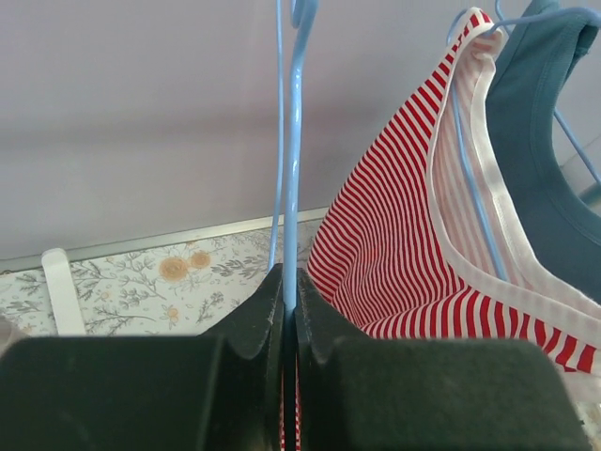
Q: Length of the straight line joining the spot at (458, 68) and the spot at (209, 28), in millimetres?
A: 220 mm
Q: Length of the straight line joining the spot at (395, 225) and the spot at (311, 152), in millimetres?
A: 201 mm
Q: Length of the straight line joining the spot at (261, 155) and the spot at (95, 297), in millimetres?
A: 298 mm
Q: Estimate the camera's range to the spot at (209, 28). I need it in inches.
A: 12.8 in
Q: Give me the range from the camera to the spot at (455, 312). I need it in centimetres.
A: 23.9 cm
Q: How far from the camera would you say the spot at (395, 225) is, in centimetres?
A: 37.5 cm
